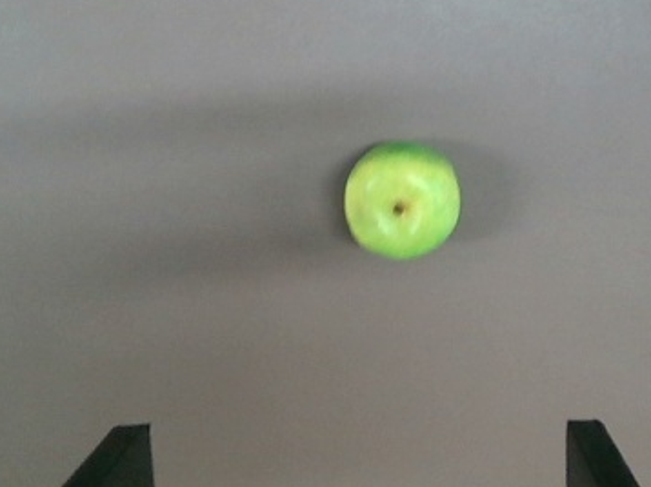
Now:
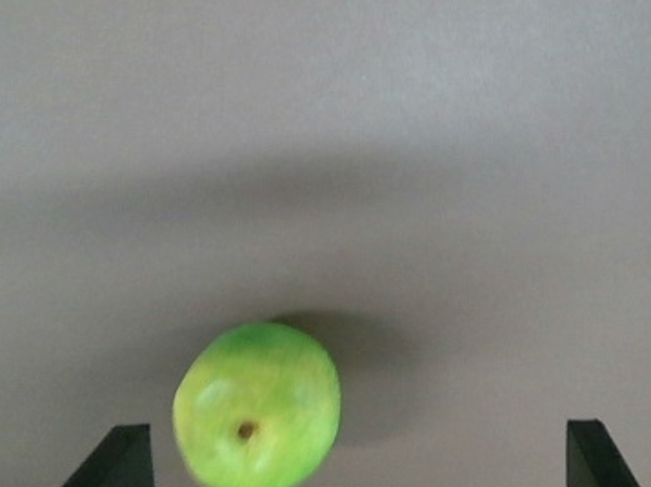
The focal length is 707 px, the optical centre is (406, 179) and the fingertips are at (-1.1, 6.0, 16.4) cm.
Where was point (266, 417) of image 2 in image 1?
[416, 198]
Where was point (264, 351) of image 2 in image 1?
[414, 154]
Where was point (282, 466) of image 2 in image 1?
[426, 232]
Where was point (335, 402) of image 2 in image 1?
[458, 199]
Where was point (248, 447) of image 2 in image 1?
[401, 220]
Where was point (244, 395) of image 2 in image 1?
[402, 181]
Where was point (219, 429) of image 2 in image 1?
[382, 205]
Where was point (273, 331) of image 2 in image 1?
[417, 145]
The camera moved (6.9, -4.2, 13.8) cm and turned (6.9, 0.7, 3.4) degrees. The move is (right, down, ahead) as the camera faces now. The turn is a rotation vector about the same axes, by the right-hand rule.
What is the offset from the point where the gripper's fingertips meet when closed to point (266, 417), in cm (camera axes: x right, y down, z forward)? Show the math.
Same point in image 1: (416, 198)
Lens distortion: small
Without the rotation = (416, 198) rotated by (-6.9, -0.7, -3.4) degrees = (411, 283)
Disparity in x = 411 - 266 = 145 px
Pixels from centre = 411 - 406 = 5 px
Depth = (focal length * move right - pixels from centre * move ahead) / disparity = (707 * 6.9 - 5 * 13.8) / 145 = (4878.3 - 69) / 145 = 4809.3 / 145 = 33.2 cm
Right of the camera = (x - centre x) * depth / focal length = (266 - 406) * 33.2 / 707 = -6.6 cm
Down from the camera = (y - centre y) * depth / focal length = (417 - 179) * 33.2 / 707 = 11.2 cm
Offset = (right, down, depth) - fingertips = (-6.6, 11.2, 33.2) - (-1.1, 6.0, 16.4) = (-5.5, 5.2, 16.8) cm
If I closed now, would that point be between the fingertips? no
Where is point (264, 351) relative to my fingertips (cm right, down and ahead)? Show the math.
Same point in image 1: (414, 154)
Lens distortion: small
Without the rotation = (414, 154) rotated by (-6.9, -0.7, -3.4) degrees = (406, 239)
Disparity in x = 406 - 264 = 142 px
Pixels from centre = 406 - 406 = 0 px
Depth = (focal length * move right - pixels from centre * move ahead) / disparity = (707 * 6.9 - 0 * 13.8) / 142 = (4878.3 - 0) / 142 = 4878.3 / 142 = 34.4 cm
Right of the camera = (x - centre x) * depth / focal length = (264 - 406) * 34.4 / 707 = -6.9 cm
Down from the camera = (y - centre y) * depth / focal length = (351 - 179) * 34.4 / 707 = 8.4 cm
Offset = (right, down, depth) - fingertips = (-6.9, 8.4, 34.4) - (-1.1, 6.0, 16.4) = (-5.8, 2.4, 18.0) cm
If I closed now, would that point be between the fingertips? no
